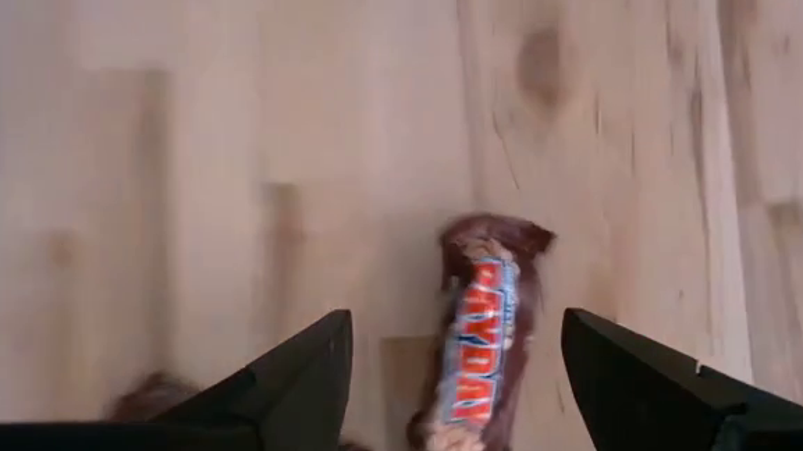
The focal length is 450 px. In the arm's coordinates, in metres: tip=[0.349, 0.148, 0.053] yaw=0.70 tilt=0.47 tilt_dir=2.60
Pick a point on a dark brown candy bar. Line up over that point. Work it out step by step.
Dark brown candy bar: pixel (480, 354)
Where the gripper would land: (472, 317)
Gap right in the image ≈ 0.003 m
Gap up in the image ≈ -0.012 m
Image right, in the arm's axes = (cos(yaw), sin(yaw)) = (cos(0.70), sin(0.70)) = (0.765, 0.644)
Image up, in the arm's axes = (-sin(yaw), cos(yaw)) = (-0.644, 0.765)
Move = gap right × image right + gap up × image up = 0.003 × (0.765, 0.644) + (-0.012) × (-0.644, 0.765) = (0.010, -0.007) m
Goal = tip + move = (0.349, 0.148) + (0.010, -0.007) = (0.359, 0.141) m
Distance to move = √(0.010² + (-0.007)²) = 0.012 m
Lined up before the move (within 0.02 m)? 0.012 < 0.02, so yes
